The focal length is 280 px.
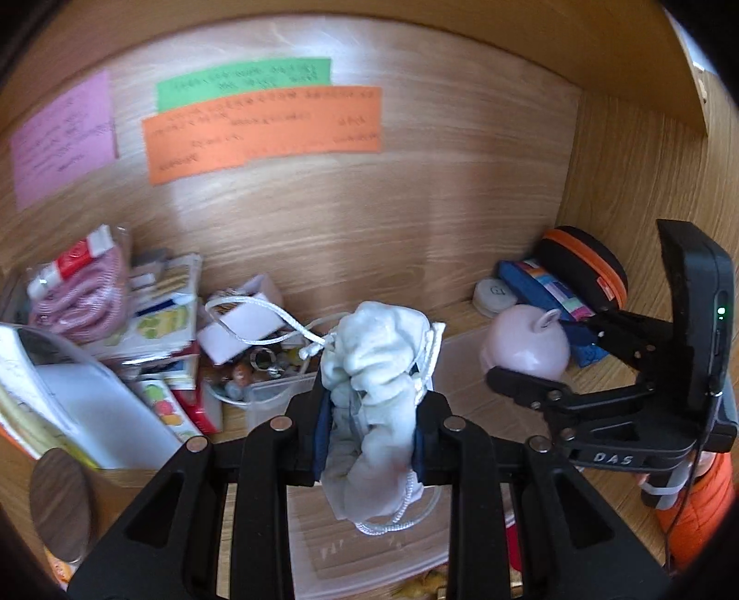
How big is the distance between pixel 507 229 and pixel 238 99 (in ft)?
1.181

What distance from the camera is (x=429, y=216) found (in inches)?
11.88

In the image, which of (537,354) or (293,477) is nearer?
(293,477)

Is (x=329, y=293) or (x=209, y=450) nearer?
(x=209, y=450)

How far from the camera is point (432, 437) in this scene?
3.01 inches

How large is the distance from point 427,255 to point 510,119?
0.664 feet

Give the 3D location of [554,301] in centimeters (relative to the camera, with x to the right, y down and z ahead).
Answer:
(23.4, 0.2, 30.4)

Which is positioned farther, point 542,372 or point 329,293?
point 329,293

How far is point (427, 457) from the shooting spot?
7.0 centimetres

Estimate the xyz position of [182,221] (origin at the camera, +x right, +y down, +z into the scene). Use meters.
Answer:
(-0.165, -0.068, 0.205)

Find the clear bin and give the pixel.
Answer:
[273,393]

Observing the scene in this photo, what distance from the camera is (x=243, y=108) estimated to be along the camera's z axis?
0.170 meters

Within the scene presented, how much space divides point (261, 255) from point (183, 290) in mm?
92

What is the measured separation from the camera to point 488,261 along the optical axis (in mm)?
379

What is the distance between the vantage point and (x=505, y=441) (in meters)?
0.073

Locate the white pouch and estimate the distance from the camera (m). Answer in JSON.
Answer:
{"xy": [374, 393], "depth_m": 0.088}

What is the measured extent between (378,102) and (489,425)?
32.3 centimetres

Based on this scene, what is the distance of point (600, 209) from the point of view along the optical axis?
294mm

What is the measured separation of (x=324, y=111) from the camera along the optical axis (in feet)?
0.648
